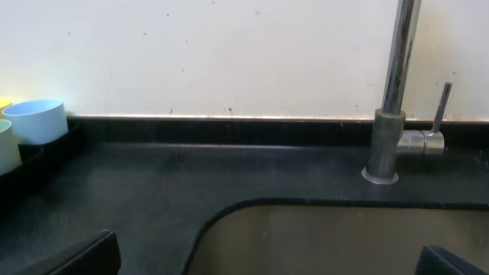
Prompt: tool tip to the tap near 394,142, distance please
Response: Around 33 centimetres, I'd say.

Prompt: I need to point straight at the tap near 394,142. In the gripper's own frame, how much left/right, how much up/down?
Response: Shift 15 centimetres right and 10 centimetres down.

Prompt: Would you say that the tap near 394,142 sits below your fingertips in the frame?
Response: No.

